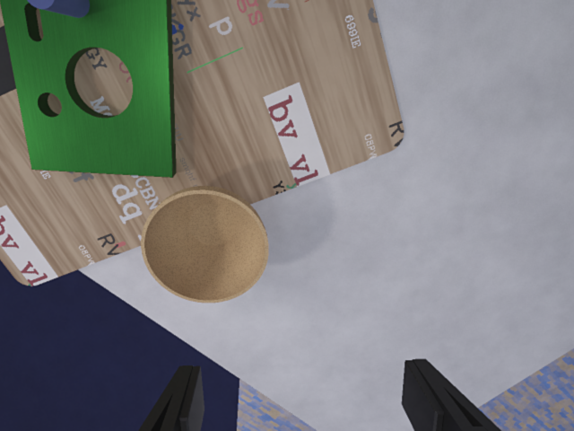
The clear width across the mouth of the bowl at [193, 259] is 102 millimeters.
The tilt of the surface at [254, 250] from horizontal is 61°.
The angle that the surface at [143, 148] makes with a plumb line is 90°.
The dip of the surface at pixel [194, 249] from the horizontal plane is 41°.
